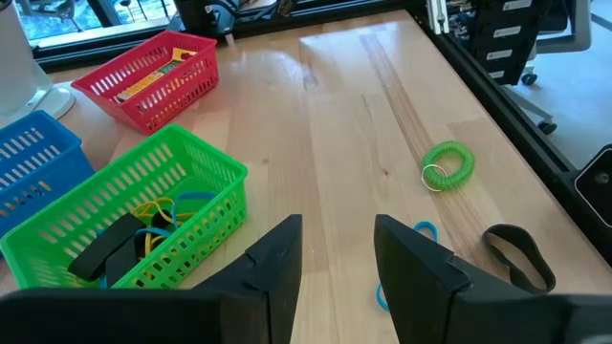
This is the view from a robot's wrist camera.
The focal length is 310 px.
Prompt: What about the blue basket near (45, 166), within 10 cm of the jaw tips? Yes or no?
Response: No

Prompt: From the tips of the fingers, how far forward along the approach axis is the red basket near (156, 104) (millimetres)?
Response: 280 mm

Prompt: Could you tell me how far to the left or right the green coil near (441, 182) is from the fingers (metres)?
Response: 0.10 m right

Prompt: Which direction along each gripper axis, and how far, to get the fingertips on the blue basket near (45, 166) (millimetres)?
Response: 249 mm left, 32 mm down, 165 mm forward

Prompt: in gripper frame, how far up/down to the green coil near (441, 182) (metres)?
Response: 0.04 m down

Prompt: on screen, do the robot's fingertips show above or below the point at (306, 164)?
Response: Below

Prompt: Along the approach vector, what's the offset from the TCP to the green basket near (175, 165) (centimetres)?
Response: 19 cm

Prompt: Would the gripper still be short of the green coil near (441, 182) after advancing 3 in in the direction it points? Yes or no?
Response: Yes

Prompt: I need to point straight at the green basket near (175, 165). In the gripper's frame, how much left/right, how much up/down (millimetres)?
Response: 141 mm left, 39 mm down

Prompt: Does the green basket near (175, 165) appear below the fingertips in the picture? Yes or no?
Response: No

